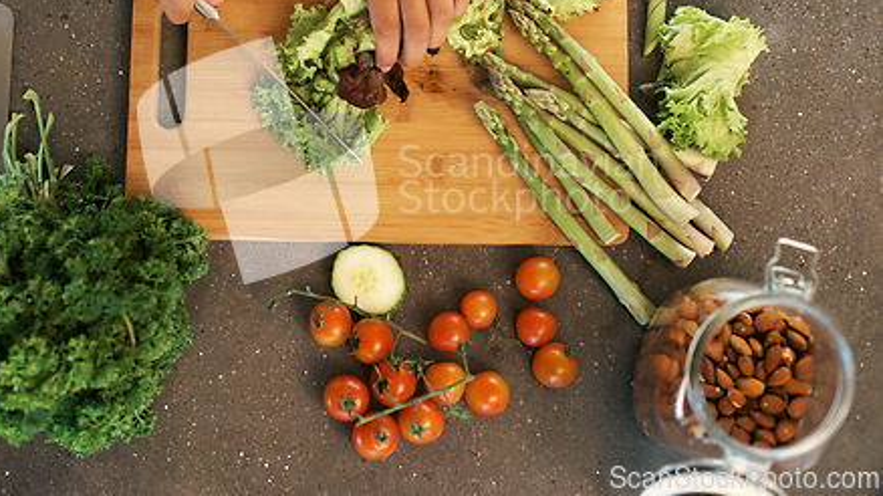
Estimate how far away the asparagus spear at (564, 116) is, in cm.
77.7
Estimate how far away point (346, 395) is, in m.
0.765
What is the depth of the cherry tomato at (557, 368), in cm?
76.9
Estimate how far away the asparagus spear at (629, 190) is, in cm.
78.2
